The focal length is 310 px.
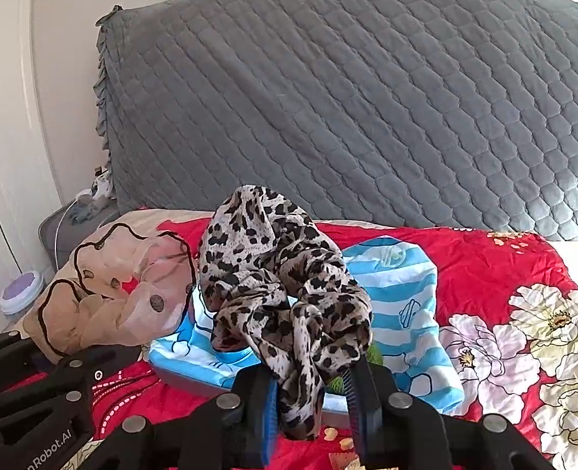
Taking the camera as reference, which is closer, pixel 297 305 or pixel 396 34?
pixel 297 305

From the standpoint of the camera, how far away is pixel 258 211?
13.7 cm

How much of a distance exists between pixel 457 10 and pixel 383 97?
9.92 inches

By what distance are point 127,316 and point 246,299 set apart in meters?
0.07

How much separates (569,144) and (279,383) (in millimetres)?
716

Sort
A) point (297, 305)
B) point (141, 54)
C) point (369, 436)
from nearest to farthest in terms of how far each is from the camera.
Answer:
1. point (369, 436)
2. point (297, 305)
3. point (141, 54)

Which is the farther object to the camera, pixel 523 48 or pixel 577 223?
pixel 577 223

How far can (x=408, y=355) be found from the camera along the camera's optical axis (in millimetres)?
280

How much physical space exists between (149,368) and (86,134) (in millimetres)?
1304

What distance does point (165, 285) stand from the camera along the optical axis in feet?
0.53

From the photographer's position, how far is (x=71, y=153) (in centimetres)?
123.5

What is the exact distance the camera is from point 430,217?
59.0 cm

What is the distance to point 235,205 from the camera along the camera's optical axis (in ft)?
0.47

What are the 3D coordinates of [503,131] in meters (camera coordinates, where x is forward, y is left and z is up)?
(0.484, -0.412, 0.214)

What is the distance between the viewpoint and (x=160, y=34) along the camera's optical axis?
61.3cm

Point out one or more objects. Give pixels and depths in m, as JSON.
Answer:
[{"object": "leopard-print scrunchie", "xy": [278, 292], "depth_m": 0.113}, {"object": "red floral bedspread", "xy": [497, 271], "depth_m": 0.385}]

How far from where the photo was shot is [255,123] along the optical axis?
63.4 centimetres

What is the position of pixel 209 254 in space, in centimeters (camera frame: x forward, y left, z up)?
(13.8, 3.6, -0.9)
